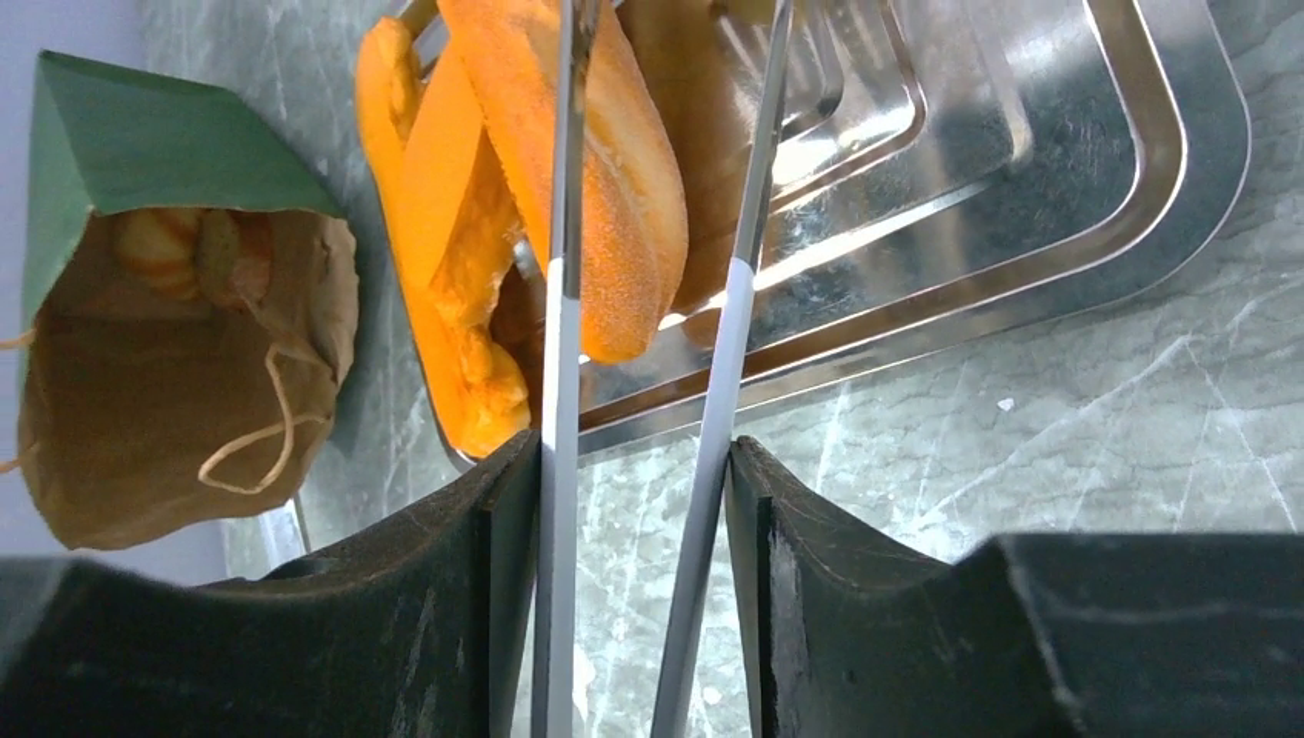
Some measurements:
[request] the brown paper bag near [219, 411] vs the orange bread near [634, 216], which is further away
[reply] the brown paper bag
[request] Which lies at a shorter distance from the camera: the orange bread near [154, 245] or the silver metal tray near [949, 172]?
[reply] the silver metal tray
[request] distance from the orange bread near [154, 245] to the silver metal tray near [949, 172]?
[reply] around 57.1 centimetres
